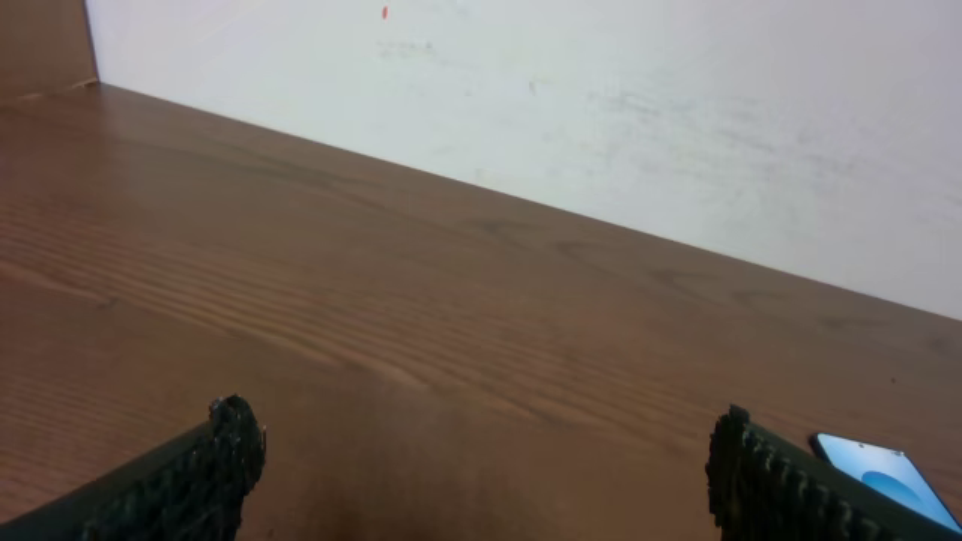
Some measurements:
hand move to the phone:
28.5 centimetres to the right, 20.8 centimetres down, 18.3 centimetres forward
